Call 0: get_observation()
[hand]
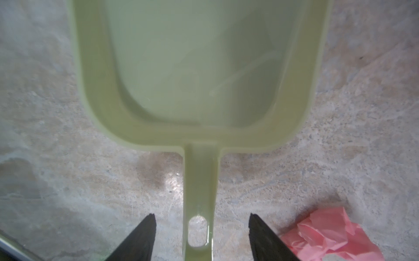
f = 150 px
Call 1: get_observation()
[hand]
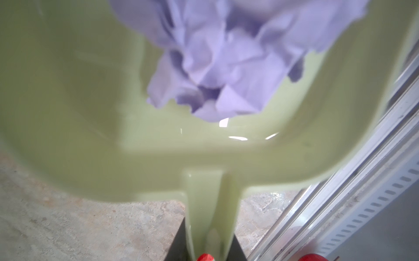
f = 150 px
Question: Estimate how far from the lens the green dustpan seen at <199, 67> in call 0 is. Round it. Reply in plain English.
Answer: Approximately 9 cm.

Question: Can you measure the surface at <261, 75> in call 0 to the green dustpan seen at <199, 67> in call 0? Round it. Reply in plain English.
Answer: Looks like 4 cm.

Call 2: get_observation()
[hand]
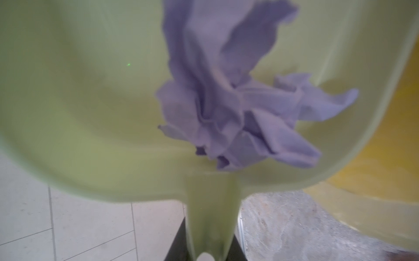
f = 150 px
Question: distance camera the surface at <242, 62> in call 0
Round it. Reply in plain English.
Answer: About 9 cm.

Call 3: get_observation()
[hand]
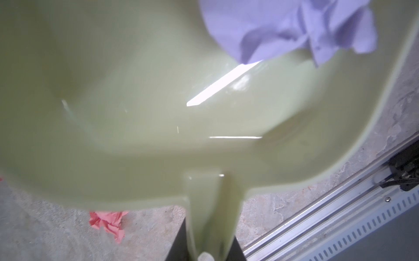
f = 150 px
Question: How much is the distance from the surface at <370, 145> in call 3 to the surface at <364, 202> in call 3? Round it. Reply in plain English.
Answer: Straight line: 11 cm.

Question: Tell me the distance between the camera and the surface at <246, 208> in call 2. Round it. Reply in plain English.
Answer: Around 45 cm.

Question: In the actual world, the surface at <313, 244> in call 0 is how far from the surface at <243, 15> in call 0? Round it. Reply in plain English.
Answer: Straight line: 17 cm.

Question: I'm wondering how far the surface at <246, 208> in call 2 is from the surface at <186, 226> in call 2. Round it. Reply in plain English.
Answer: Around 44 cm, point to point.

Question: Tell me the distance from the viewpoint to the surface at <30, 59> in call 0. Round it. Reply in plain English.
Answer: About 8 cm from the camera.

